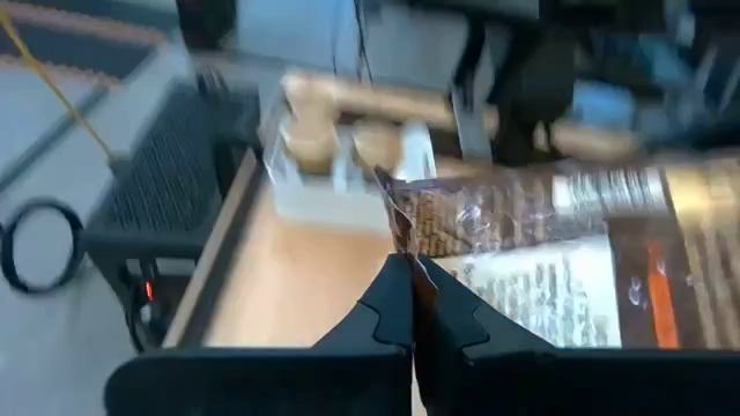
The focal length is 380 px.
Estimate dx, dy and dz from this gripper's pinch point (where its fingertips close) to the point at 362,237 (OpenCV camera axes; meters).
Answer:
(-0.023, 0.013, 0.358)

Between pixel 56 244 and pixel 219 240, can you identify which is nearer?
pixel 219 240

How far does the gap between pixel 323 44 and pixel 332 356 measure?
270.2 cm

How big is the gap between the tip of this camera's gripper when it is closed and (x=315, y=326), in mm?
295

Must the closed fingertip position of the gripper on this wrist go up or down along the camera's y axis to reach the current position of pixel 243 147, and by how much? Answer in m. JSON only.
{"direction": "up", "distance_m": 0.105}

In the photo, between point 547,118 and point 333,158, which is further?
point 547,118

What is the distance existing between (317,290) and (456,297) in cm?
34.6

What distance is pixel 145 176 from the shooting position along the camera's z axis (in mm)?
809

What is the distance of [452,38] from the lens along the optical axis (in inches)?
108.35

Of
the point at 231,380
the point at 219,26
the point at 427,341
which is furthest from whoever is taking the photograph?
the point at 219,26

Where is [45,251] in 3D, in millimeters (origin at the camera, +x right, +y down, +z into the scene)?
(-1061, 129, 1200)

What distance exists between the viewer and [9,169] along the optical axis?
1414 millimetres

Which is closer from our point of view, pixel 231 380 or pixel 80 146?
pixel 231 380

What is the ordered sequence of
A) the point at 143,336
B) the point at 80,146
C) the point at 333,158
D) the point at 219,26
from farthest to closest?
the point at 219,26
the point at 80,146
the point at 143,336
the point at 333,158

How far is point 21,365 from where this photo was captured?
3.282 ft

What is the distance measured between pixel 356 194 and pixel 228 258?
0.506 feet

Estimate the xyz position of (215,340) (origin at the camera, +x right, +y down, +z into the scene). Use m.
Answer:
(-0.148, 0.121, 0.351)

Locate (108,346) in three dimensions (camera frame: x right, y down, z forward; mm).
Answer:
(-761, 386, 1064)

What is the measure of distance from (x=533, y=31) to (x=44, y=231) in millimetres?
1569

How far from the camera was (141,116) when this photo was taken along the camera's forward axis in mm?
1726

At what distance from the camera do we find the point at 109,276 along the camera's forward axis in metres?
0.781

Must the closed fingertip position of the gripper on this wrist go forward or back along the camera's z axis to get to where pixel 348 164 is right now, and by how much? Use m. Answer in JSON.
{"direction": "forward", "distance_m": 0.311}

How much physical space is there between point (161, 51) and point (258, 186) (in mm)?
2120

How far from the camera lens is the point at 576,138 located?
2.231ft

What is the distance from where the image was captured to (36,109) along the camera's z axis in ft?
5.399

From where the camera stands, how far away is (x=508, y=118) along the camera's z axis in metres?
0.575

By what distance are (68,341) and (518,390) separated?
1.391 meters
